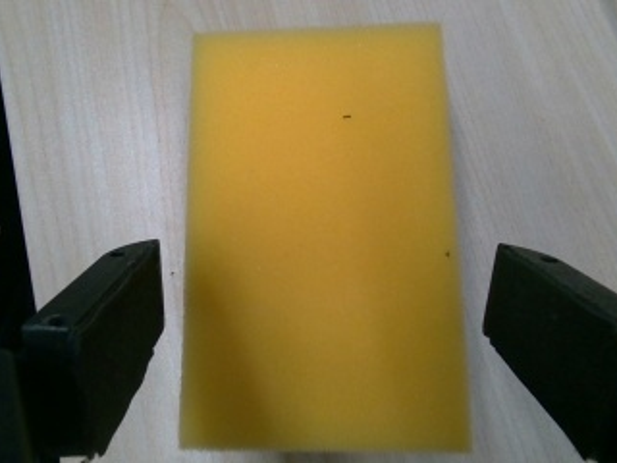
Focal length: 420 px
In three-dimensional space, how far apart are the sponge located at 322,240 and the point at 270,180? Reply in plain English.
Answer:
Roughly 2.1 cm.
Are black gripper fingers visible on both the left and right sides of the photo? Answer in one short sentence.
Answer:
Yes, a black finger is visible on each side.
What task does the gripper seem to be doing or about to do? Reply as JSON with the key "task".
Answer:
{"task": "picking up the yellow sponge-like block"}
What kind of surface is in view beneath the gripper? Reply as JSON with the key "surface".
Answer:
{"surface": "light wood-grain surface"}
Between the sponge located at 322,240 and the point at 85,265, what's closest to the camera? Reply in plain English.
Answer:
The sponge located at 322,240, I think.
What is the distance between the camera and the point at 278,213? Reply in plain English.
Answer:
It's 10.8 cm away.
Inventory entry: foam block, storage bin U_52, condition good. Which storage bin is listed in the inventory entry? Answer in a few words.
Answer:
Bin U_52
